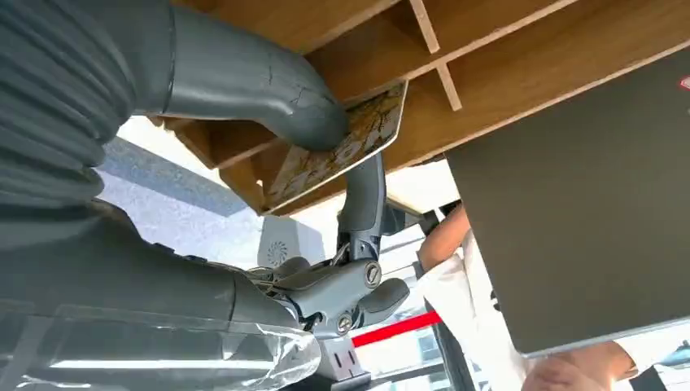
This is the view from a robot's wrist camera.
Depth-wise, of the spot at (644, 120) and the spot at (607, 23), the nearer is the spot at (607, 23).
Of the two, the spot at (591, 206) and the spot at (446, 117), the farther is the spot at (591, 206).
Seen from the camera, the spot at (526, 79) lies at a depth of one hundred thirty-nine millimetres.
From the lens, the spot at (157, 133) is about two hundred eighty-six millimetres away.
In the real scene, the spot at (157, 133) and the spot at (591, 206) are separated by three hundred thirteen millimetres, point to point.
